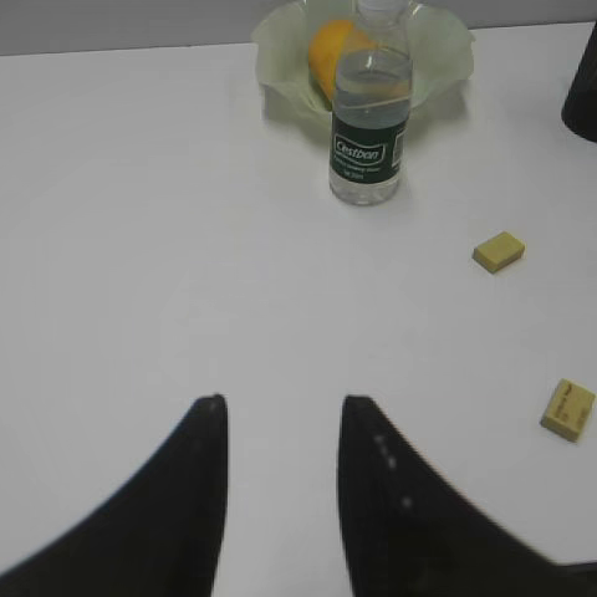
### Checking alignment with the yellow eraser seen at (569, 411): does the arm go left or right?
right

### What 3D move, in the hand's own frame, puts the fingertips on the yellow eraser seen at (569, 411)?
right: 6.9 inches, then down: 5.2 inches, then forward: 8.4 inches

